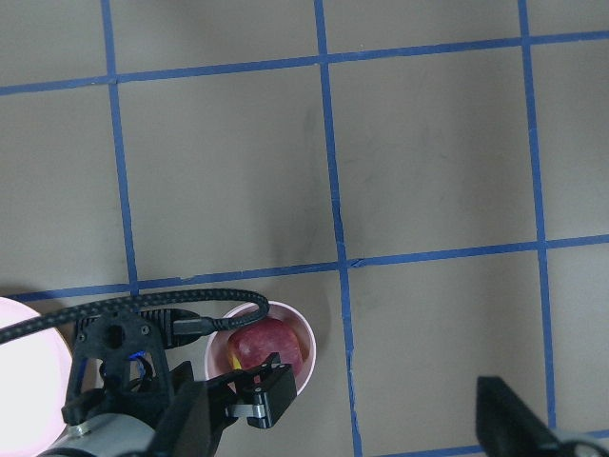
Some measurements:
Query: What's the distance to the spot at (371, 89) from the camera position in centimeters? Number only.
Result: 51.1
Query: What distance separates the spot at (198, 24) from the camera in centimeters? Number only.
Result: 50.5
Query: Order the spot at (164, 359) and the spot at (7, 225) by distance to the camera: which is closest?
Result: spot at (164, 359)
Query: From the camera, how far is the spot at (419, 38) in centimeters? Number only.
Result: 51.0
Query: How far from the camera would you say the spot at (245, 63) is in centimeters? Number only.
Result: 50.7
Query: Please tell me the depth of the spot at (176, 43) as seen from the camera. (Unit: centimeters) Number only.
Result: 50.5
